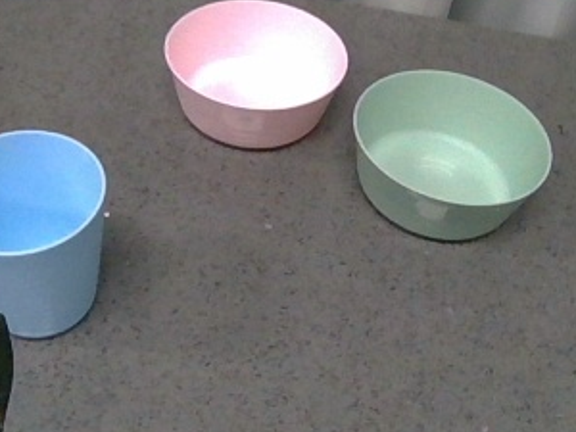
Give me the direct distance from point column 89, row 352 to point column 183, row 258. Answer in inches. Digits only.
3.0
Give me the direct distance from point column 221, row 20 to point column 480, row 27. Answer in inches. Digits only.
9.1
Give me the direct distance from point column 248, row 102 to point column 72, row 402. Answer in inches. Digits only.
9.7
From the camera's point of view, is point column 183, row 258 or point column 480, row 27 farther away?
point column 480, row 27
